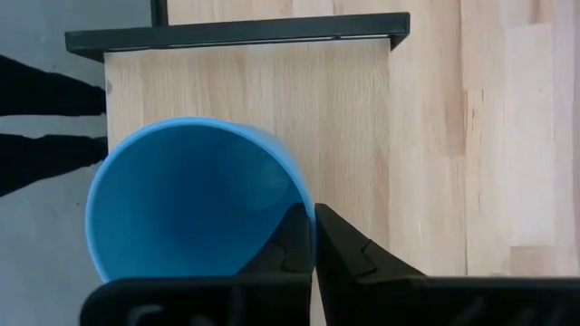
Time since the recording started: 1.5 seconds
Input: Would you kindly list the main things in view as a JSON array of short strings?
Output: ["blue cup", "wooden surface", "black bar", "black gripper fingers", "grey floor"]
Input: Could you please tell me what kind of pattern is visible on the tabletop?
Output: Wood grain
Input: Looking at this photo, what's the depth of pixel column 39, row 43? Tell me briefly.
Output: Roughly 1207 mm from the viewpoint.
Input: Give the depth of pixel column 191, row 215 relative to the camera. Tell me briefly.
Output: About 150 mm from the camera.
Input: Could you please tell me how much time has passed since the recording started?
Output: 1.5 seconds have passed since the recording started.
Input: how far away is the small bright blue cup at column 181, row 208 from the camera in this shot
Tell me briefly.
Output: Depth: 146 mm.
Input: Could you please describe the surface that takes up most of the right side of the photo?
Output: It is a light-coloured wooden surface made up of joined strips.
